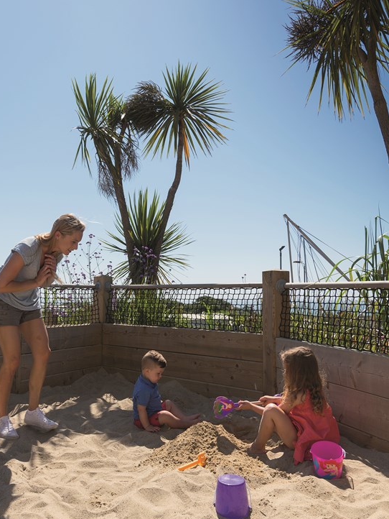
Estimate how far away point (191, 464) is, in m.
2.627
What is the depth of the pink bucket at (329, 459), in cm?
242.0
